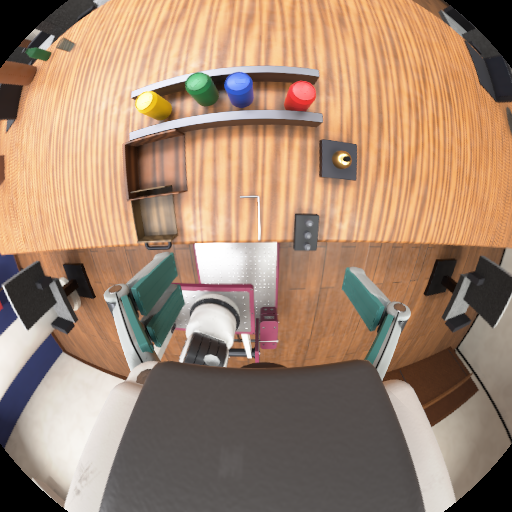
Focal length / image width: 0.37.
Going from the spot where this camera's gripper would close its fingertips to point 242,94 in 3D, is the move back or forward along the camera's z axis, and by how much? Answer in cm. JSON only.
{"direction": "forward", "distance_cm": 19.5}

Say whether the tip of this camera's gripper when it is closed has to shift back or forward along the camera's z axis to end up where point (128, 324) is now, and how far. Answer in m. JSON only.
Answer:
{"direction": "back", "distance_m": 0.074}

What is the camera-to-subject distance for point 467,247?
1322 millimetres

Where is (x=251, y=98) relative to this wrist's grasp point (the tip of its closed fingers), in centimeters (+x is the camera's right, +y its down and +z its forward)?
(-1.6, -42.2, 24.4)

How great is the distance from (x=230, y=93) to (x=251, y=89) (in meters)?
0.050

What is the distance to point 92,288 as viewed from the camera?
1.621 m

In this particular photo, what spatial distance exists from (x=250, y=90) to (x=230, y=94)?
0.047 metres

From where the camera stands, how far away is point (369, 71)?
1.088 feet

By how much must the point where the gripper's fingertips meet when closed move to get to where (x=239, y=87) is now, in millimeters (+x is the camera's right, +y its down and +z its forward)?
(-41, -393, 177)

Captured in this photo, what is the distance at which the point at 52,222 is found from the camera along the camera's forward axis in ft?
1.802

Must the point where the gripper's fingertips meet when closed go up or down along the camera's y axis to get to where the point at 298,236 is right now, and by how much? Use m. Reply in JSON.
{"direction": "up", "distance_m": 0.074}

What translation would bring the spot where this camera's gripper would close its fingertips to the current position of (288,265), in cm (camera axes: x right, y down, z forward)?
(24.5, 5.6, 131.6)

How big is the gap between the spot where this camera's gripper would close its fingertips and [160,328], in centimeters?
7.4

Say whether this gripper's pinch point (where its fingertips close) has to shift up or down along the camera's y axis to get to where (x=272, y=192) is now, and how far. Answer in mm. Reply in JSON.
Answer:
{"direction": "up", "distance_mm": 197}

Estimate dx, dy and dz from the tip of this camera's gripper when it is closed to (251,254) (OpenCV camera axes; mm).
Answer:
(-31, -26, 1024)

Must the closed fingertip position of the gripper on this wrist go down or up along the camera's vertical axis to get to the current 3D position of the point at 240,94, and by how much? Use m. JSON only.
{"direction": "up", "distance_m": 0.385}

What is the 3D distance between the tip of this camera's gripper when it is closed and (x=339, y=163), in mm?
449

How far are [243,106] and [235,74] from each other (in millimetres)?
111

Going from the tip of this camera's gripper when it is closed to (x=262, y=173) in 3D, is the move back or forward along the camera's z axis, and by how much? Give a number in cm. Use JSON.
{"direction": "forward", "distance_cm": 36.9}

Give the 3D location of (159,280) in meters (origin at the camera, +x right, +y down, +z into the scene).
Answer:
(-0.057, 0.015, 0.103)
